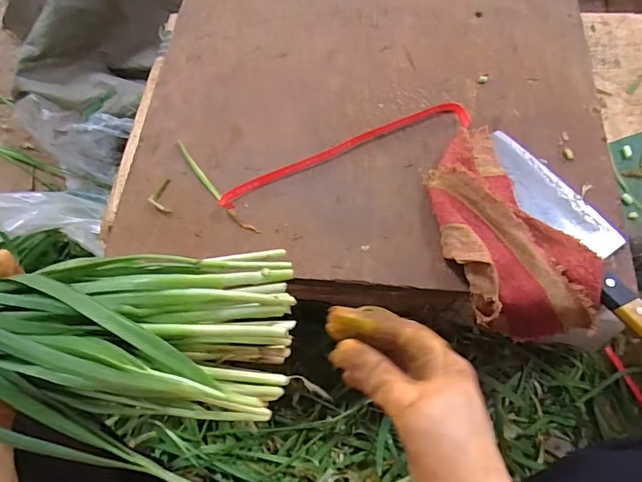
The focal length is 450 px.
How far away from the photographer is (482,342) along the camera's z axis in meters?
0.685

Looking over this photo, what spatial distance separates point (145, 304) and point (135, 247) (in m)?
0.209

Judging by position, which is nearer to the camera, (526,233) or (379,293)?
(526,233)

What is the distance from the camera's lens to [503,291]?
42.3 cm

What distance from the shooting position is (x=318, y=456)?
0.598 meters

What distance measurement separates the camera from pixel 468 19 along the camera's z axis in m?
0.570

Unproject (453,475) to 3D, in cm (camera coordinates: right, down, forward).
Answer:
(7.6, 13.6, 25.9)

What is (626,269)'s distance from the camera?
1.397 feet

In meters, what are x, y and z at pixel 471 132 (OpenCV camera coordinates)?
(0.166, -0.120, 0.495)

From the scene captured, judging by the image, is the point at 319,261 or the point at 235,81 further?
the point at 235,81

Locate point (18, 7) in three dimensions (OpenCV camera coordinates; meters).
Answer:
(-0.565, -0.435, 0.836)

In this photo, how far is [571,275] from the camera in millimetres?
416

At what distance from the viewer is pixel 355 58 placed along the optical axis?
550 millimetres

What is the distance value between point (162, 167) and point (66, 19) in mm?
493

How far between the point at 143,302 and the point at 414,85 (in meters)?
0.405

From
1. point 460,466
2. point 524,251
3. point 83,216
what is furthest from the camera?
point 83,216

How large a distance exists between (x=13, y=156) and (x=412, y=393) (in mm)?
1019

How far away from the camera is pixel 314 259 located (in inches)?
17.54

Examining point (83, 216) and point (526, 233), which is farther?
point (83, 216)

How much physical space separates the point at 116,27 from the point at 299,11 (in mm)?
445

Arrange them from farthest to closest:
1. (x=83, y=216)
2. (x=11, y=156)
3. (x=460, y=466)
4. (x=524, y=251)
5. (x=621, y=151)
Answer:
1. (x=11, y=156)
2. (x=83, y=216)
3. (x=621, y=151)
4. (x=524, y=251)
5. (x=460, y=466)

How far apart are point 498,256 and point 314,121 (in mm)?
250

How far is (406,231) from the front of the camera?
0.452 meters
